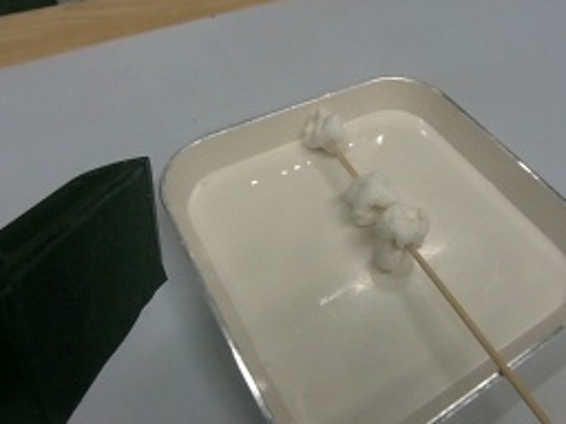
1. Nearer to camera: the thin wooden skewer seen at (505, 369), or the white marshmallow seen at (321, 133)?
thin wooden skewer
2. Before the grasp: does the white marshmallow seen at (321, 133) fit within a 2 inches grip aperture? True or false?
True.
